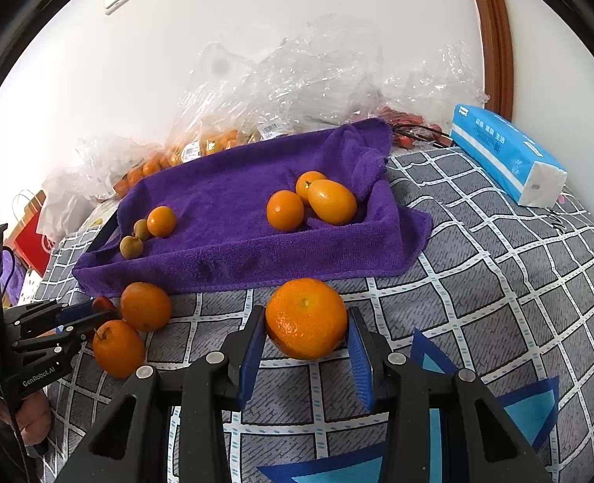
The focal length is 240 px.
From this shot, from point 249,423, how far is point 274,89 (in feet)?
1.33

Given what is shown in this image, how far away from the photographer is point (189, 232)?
23.3 centimetres

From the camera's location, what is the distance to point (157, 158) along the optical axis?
43.6 cm

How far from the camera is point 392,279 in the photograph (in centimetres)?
14.9

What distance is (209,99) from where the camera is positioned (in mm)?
364

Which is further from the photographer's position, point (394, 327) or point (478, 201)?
point (478, 201)

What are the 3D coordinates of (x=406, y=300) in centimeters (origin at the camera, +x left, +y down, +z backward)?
(-6.7, 3.6, -13.5)

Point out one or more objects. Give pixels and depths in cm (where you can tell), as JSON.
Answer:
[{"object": "blue tissue pack", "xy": [508, 158]}, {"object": "checked cloth", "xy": [496, 298], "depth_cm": 10.5}, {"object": "orange", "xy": [306, 318], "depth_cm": 10.1}, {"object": "red paper bag", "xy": [27, 236]}, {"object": "purple towel", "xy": [239, 252], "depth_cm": 15.1}]

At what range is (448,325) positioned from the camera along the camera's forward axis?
0.11 meters

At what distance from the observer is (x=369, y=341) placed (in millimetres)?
84

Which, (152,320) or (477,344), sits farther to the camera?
(152,320)

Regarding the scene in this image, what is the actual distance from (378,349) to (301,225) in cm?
13.3

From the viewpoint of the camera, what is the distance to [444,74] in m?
0.28

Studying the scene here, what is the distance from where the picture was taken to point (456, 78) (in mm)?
269

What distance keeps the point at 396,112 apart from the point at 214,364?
1.305 ft

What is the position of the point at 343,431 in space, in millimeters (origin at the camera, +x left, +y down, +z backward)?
(-21, 91, -87)

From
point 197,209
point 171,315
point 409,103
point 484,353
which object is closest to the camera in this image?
point 484,353

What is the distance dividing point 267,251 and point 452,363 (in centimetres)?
12.9
